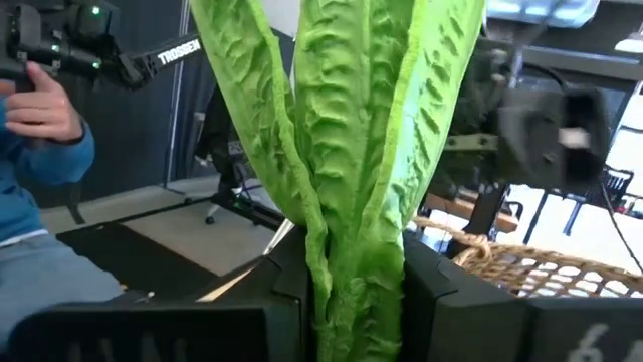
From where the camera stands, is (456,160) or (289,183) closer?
(289,183)

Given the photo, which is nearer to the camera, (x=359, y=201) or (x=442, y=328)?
(x=442, y=328)

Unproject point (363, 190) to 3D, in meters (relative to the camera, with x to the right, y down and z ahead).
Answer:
(0.010, 0.002, 0.079)

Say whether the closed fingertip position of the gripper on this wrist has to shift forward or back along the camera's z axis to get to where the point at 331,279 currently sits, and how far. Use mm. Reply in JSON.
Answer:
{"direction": "back", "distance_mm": 33}

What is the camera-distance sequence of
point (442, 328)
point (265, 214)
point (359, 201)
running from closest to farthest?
point (442, 328) < point (359, 201) < point (265, 214)

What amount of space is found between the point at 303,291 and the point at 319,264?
12 mm

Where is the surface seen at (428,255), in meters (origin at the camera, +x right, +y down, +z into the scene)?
(0.025, 0.017, 0.076)

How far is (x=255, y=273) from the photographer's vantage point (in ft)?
0.223

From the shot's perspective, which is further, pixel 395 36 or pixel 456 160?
pixel 456 160

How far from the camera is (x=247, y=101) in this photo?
9.0cm

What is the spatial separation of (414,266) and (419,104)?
0.132ft

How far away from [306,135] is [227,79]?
0.097 ft

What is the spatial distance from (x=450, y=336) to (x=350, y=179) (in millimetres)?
39

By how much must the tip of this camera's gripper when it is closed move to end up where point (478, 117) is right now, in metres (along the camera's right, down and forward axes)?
(0.105, -0.066, 0.130)

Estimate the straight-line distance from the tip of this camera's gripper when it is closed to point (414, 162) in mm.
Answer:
38

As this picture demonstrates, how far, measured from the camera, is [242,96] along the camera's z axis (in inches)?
3.54

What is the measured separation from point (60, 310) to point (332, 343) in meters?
0.058

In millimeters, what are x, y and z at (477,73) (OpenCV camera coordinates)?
(118, -82, 247)

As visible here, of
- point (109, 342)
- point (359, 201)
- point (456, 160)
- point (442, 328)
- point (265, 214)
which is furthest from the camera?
point (265, 214)

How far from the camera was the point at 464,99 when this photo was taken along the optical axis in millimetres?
244

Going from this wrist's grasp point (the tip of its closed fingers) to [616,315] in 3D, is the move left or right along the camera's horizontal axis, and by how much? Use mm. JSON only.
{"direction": "right", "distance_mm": 22}

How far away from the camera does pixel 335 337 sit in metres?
0.076

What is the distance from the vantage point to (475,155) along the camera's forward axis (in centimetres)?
23.7

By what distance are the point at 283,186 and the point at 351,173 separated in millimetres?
19

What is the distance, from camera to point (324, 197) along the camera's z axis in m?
0.080

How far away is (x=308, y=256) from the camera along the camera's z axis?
7.5cm

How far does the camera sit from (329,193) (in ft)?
0.261
